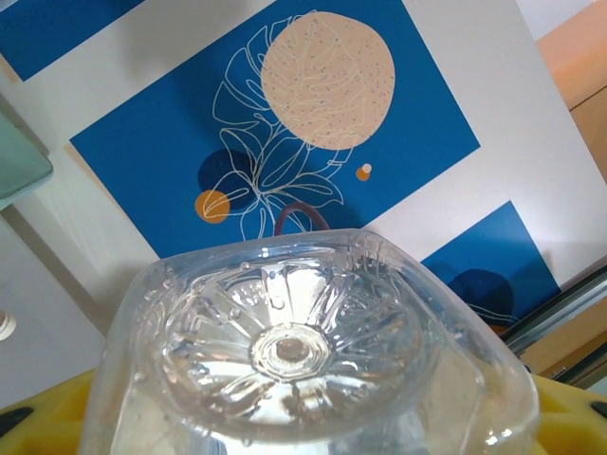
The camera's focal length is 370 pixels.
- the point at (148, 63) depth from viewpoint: 62.4 cm
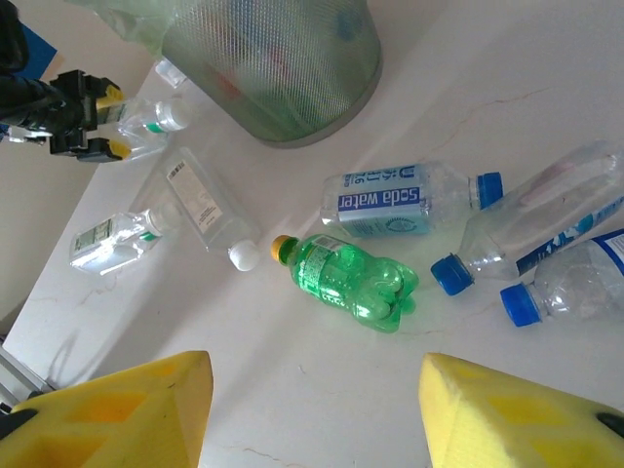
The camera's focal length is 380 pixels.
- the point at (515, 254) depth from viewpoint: 28.5 cm
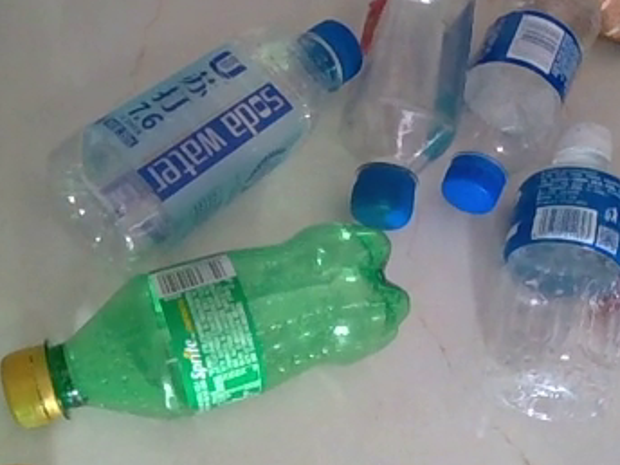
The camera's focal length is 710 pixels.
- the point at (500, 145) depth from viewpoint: 36.5 cm
